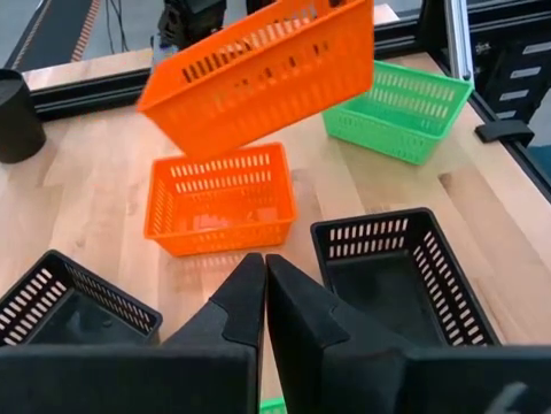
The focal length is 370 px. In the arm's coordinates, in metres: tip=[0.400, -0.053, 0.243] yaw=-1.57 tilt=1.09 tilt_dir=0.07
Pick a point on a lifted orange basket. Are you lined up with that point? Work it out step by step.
Lifted orange basket: at (262, 70)
Spot straight below the gripper: below the image
Error right in the image: about 0.007 m
Error up in the image: about 0.141 m
Image right, in the arm's axes = (cos(yaw), sin(yaw)) = (cos(-1.57), sin(-1.57)) = (0.001, -1.000)
Image up, in the arm's axes = (-sin(yaw), cos(yaw)) = (1.000, 0.001)
Move = error right * image right + error up * image up = 0.007 * (0.001, -1.000) + 0.141 * (1.000, 0.001) = (0.141, -0.007) m
Target = tip + move = (0.400, -0.053) + (0.141, -0.007) = (0.541, -0.060) m
Distance to move = sqrt(0.141^2 + (-0.007)^2) = 0.141 m
Lined up (within 0.02 m)? 0.141 >= 0.02, so no
